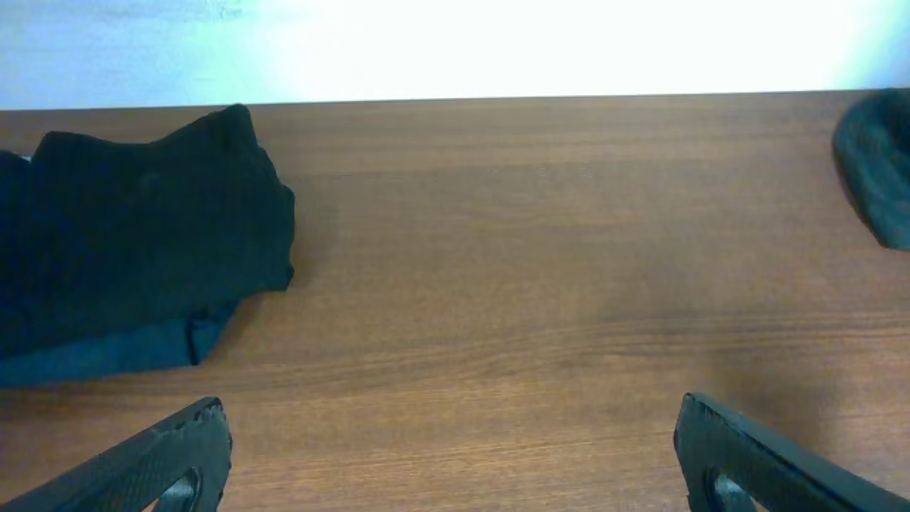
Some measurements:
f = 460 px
[INFO] lateral correction for the black fabric located at (x=147, y=226): Left 0.283 m.
[INFO] remaining end effector advance to the black fabric located at (x=147, y=226): 0.317 m.
